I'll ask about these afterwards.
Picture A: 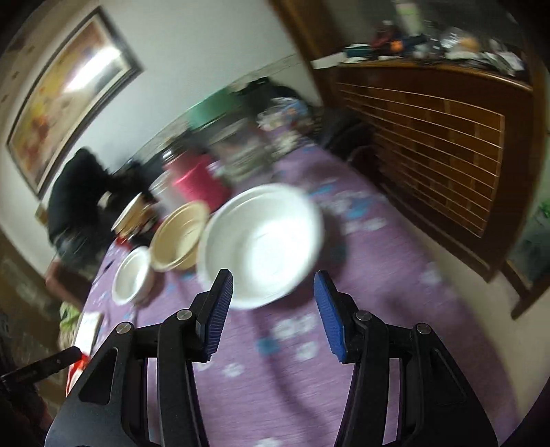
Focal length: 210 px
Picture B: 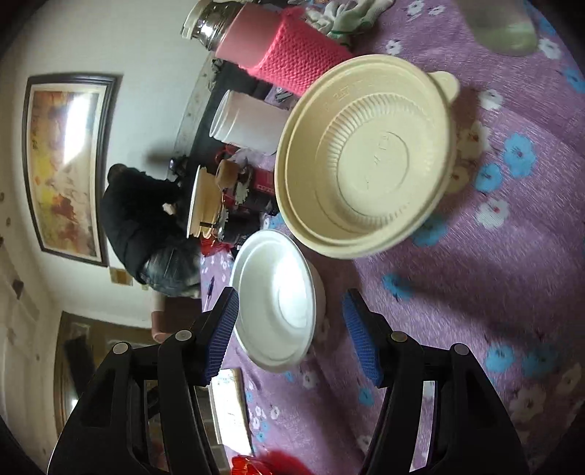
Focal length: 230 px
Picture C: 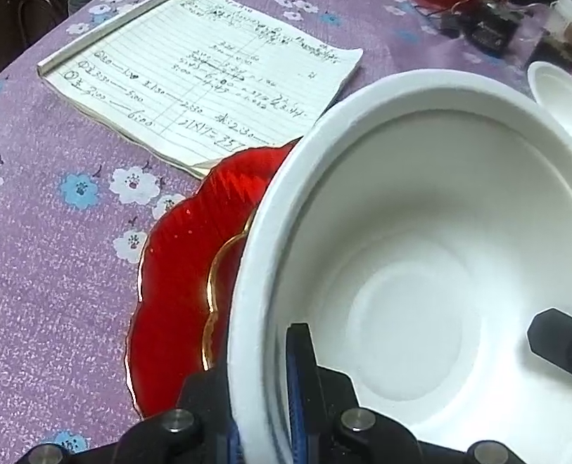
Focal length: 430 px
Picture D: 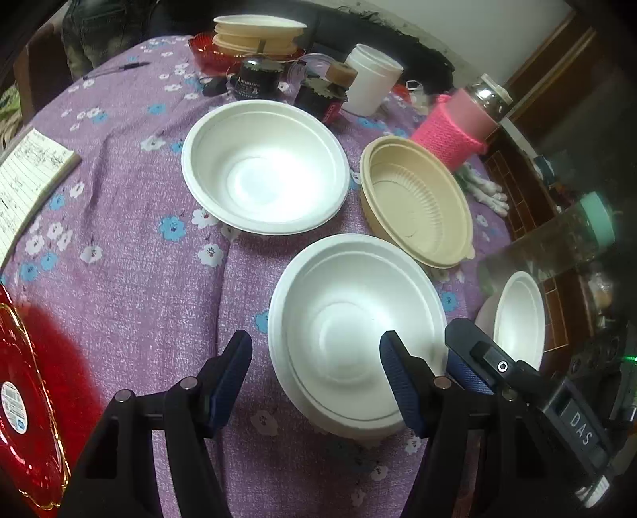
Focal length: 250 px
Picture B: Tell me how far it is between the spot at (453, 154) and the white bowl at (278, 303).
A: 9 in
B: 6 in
A
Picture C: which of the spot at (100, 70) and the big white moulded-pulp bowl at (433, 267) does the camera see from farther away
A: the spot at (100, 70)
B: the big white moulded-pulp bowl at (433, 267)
A
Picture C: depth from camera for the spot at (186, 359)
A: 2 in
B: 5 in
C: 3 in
B
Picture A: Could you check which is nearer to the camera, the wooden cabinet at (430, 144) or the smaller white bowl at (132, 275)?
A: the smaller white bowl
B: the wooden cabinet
A
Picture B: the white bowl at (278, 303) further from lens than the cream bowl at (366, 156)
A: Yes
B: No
A
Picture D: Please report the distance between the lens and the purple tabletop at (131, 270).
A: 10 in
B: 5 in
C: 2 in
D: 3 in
B
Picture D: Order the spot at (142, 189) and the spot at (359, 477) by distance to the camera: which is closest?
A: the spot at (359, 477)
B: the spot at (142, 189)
A
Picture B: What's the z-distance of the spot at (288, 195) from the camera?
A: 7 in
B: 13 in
A
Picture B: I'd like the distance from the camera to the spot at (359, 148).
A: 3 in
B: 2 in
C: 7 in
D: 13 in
C
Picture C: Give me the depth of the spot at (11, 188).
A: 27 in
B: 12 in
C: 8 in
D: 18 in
C
